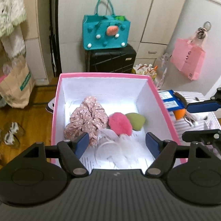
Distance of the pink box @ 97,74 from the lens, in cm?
approximately 25.2 cm
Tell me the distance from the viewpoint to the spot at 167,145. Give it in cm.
approximately 9.1 cm
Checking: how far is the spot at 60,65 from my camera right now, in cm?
approximately 105.2 cm
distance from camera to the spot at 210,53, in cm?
approximately 63.7 cm
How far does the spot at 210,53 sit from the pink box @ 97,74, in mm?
approximately 909 mm
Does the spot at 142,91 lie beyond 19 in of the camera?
no
